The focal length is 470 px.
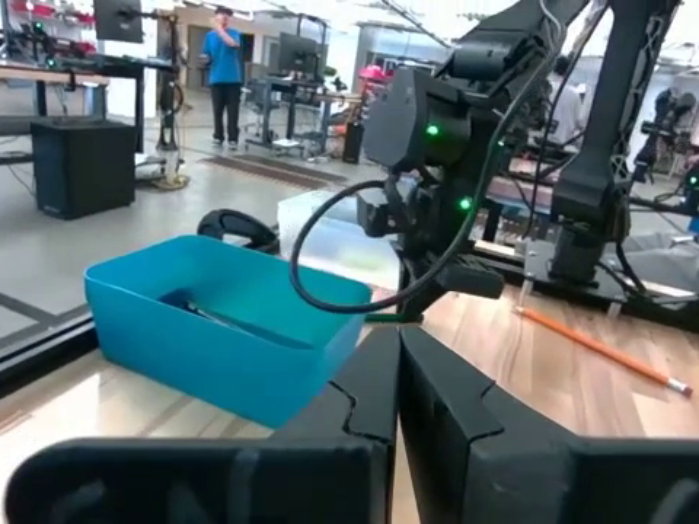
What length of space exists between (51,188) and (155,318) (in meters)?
3.206

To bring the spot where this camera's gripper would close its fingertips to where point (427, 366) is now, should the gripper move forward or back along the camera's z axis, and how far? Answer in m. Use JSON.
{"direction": "back", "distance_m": 0.028}

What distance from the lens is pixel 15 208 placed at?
3056 mm

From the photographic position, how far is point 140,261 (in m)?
0.388

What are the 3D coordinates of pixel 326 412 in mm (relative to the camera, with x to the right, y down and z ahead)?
(-3, 21, 64)

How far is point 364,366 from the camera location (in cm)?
8.0

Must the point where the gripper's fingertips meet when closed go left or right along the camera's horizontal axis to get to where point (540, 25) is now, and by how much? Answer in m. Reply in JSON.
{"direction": "right", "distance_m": 0.134}

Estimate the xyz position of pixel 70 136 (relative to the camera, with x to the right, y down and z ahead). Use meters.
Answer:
(-1.664, -0.752, 2.844)

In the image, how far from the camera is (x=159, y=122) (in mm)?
4480

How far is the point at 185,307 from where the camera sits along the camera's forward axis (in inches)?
17.09

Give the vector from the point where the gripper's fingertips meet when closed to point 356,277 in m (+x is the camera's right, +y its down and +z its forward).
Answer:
(-0.005, -0.001, 0.463)

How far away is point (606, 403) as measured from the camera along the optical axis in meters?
0.394

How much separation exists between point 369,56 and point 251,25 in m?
1.258

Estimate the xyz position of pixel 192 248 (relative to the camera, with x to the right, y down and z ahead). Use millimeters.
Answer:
(-142, -12, 431)

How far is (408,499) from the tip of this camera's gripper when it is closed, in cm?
20.2

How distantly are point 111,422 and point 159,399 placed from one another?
33mm

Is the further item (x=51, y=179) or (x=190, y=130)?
(x=190, y=130)

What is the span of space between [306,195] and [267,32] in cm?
492.7

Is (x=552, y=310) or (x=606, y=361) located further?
(x=552, y=310)

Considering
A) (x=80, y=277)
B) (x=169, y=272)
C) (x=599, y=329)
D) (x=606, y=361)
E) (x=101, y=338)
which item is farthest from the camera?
(x=80, y=277)

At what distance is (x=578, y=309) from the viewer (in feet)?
1.908

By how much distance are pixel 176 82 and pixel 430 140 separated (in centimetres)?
462.4

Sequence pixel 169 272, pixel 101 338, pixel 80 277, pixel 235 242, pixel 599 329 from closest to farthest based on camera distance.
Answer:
pixel 101 338 < pixel 169 272 < pixel 599 329 < pixel 235 242 < pixel 80 277

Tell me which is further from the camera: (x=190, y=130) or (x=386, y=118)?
(x=190, y=130)

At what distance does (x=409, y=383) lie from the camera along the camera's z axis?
85 millimetres

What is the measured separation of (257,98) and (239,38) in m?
0.631

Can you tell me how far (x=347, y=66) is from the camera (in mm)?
5034
